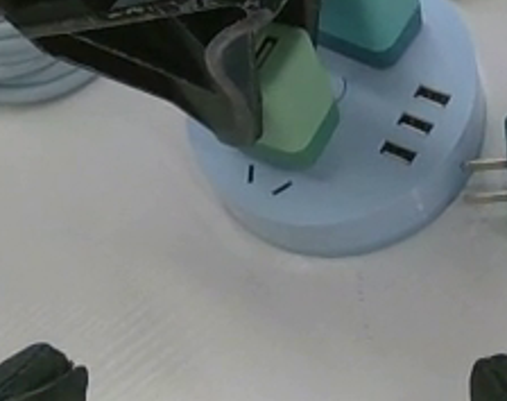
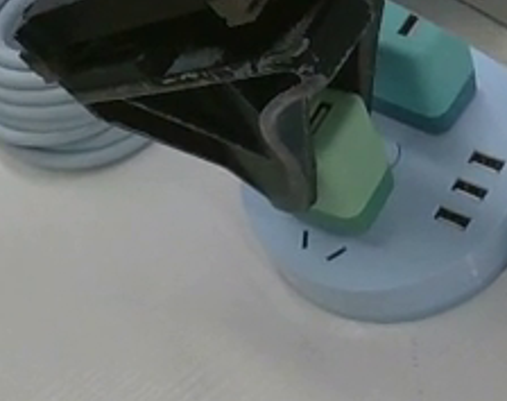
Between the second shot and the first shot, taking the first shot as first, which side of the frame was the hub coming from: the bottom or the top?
the top

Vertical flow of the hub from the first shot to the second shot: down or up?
down

